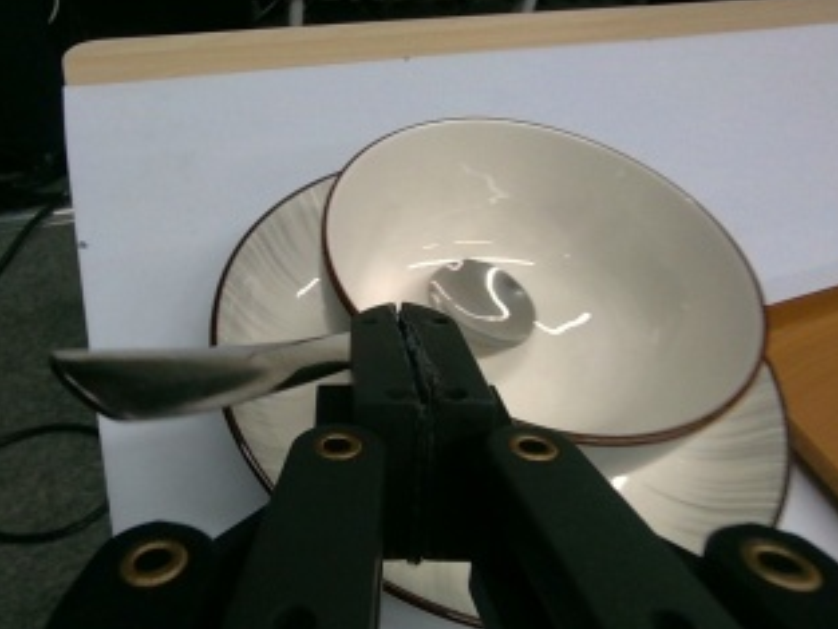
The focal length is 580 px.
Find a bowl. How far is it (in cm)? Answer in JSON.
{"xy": [499, 191], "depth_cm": 19.4}
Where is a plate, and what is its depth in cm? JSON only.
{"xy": [713, 485], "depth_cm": 17.5}
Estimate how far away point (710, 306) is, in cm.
15.8
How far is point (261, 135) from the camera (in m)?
0.299
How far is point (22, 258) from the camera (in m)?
1.113
